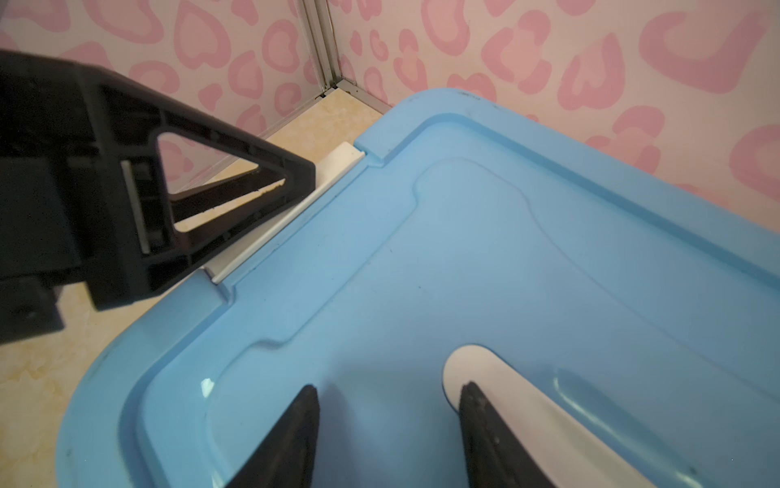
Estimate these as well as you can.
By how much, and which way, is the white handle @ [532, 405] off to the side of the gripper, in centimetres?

That's 5.0 cm right.

